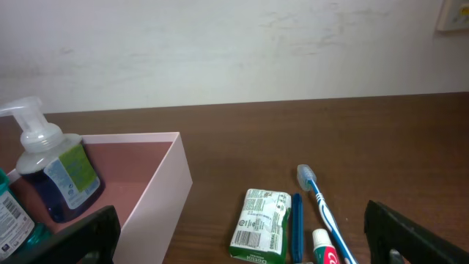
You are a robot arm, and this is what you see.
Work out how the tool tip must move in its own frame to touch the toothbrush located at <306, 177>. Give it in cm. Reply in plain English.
In the end effector's own frame, reaching the toothbrush located at <306, 177> takes a move of 10.0 cm right, 12.0 cm down and 19.8 cm forward.
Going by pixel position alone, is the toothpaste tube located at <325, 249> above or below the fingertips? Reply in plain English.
In the picture, the toothpaste tube located at <325, 249> is below the fingertips.
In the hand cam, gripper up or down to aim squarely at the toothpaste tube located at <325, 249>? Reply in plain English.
Go down to aim at the toothpaste tube located at <325, 249>.
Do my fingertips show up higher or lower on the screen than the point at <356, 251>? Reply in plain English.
In the picture, the fingertips appear higher than the point at <356, 251>.
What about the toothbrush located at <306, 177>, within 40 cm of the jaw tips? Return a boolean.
true
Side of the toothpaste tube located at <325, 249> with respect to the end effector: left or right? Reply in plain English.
Right, that's it.
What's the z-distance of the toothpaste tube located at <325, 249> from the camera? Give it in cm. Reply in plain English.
The camera is 22.9 cm from the toothpaste tube located at <325, 249>.
